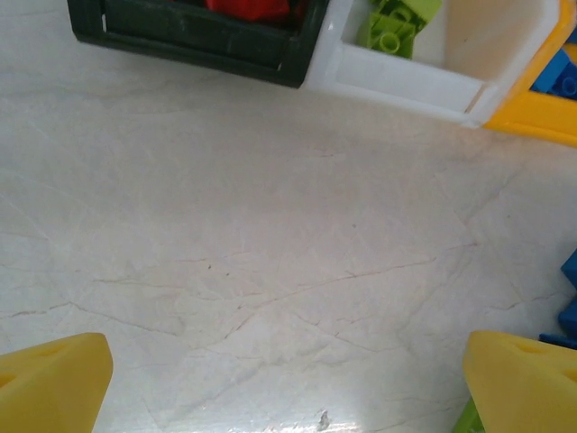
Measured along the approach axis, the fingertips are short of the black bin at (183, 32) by 13.3 centimetres.
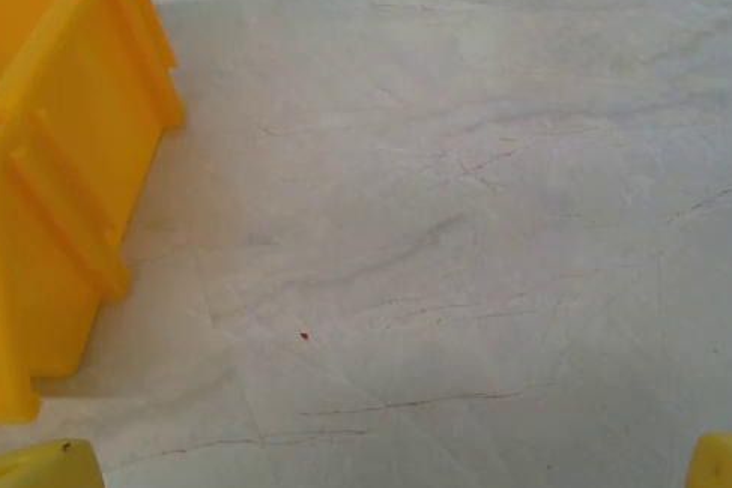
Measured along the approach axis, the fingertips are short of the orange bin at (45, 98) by 9.7 centimetres.
